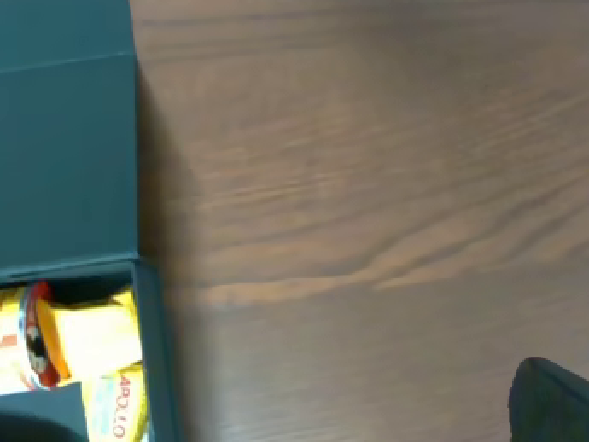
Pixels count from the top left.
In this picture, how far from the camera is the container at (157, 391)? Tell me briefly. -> Maybe 34.1 centimetres.
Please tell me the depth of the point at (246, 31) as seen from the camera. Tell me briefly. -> About 42.9 centimetres.
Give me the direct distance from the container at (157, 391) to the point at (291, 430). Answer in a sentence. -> The distance is about 10.5 centimetres.
